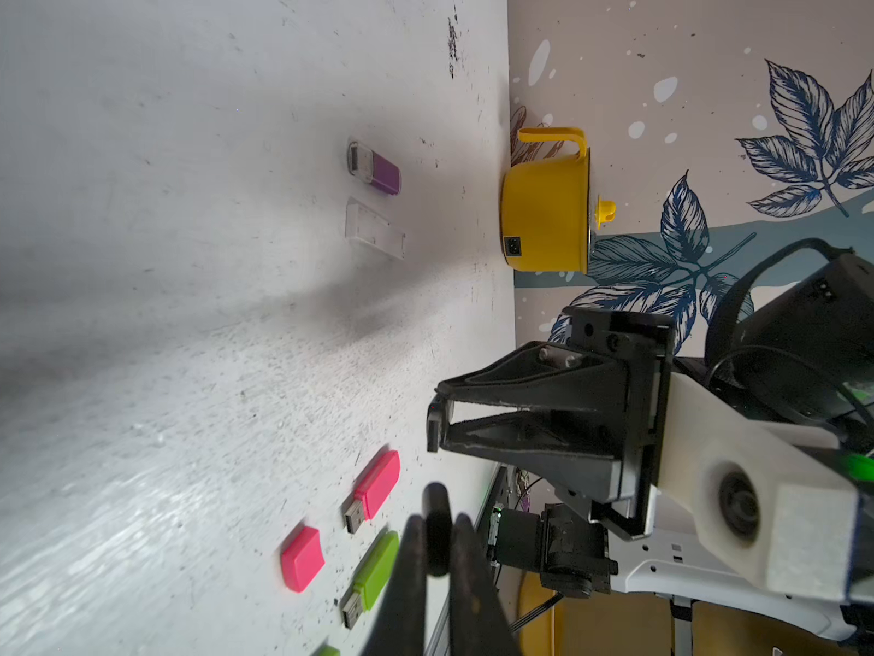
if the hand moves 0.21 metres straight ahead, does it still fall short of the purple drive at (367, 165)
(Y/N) N
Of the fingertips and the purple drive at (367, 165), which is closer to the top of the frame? the purple drive at (367, 165)
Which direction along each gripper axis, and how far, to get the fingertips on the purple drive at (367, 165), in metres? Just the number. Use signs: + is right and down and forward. (-0.039, -0.067, 0.160)
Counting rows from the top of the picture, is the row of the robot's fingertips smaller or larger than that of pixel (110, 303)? larger
